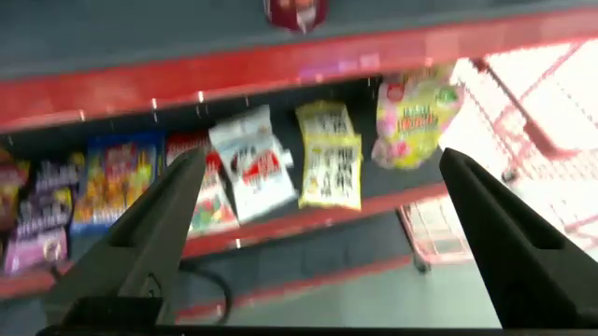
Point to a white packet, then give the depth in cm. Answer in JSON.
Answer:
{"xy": [245, 156], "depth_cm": 67.0}

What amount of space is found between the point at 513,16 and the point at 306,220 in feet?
1.552

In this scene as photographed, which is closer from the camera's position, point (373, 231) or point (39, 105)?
point (39, 105)

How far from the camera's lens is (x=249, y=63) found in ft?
0.975

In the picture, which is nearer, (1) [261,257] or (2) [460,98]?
(2) [460,98]

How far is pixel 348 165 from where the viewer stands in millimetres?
691

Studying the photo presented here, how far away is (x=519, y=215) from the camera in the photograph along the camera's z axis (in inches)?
3.52

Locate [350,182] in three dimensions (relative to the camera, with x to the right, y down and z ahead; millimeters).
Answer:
(115, 28, 667)

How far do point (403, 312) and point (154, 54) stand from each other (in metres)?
1.052

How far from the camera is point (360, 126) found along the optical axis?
0.773 m

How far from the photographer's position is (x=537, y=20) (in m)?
0.346

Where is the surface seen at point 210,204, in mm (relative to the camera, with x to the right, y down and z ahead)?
(-178, 73, 637)

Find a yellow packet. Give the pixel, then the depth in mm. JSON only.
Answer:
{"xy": [326, 153], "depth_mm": 708}

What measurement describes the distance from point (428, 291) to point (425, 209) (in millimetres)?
281

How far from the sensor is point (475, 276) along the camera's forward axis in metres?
1.080

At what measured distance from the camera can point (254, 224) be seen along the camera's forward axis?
640 millimetres

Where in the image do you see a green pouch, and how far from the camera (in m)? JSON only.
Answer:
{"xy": [417, 103], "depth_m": 0.606}

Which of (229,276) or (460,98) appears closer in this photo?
(460,98)

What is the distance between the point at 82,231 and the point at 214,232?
0.849 feet

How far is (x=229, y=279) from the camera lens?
3.138ft
